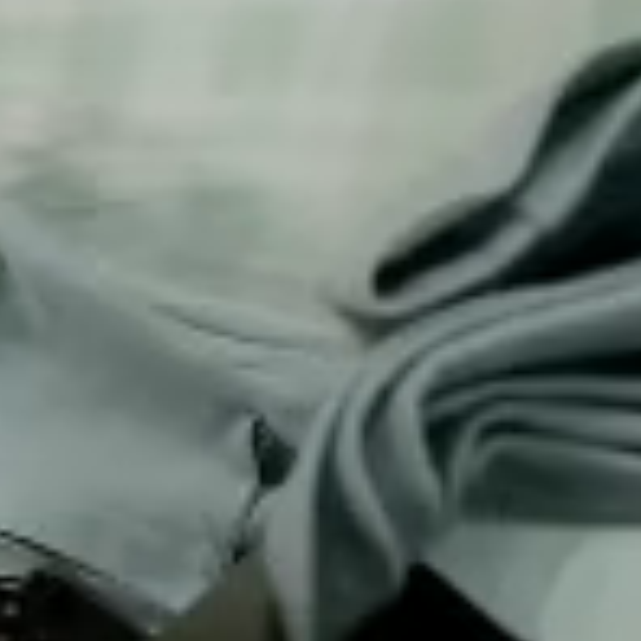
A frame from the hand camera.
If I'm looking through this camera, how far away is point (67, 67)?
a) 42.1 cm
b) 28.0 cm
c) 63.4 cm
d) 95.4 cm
c
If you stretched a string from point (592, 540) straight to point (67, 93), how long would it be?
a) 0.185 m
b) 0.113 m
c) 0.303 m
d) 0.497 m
c
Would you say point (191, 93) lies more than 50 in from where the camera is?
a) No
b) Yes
a
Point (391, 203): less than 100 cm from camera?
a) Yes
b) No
a
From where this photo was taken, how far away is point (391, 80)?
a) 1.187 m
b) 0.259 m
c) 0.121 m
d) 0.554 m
d
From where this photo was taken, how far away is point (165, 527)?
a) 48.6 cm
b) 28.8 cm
a
